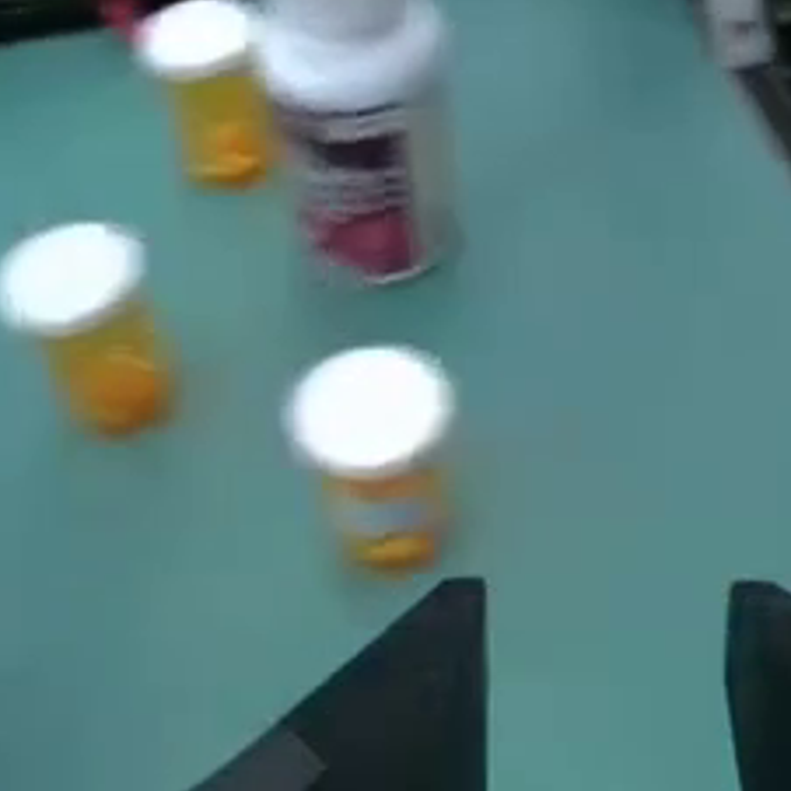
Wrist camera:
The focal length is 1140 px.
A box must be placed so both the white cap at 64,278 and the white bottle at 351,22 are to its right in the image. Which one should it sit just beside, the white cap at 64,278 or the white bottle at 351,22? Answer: the white cap
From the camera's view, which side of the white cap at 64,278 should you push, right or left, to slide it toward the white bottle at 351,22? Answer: left
